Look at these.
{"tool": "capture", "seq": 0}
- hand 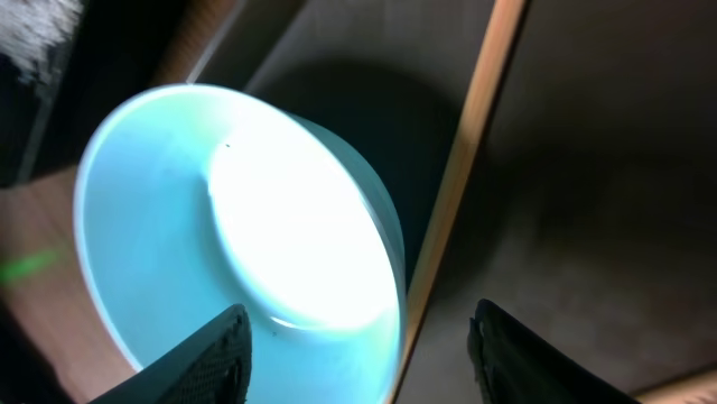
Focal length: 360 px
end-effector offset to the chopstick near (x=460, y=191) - 35 millimetres right, 23 millimetres up and 40 millimetres forward.
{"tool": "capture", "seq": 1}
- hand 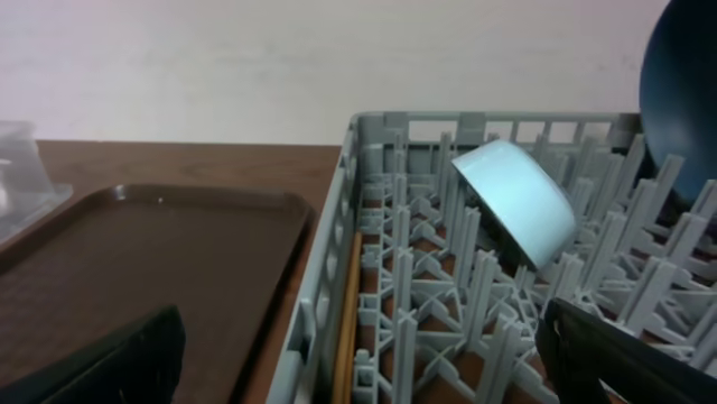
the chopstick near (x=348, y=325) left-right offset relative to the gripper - 7 millimetres left.
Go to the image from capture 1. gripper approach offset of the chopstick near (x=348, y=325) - 140 millimetres.
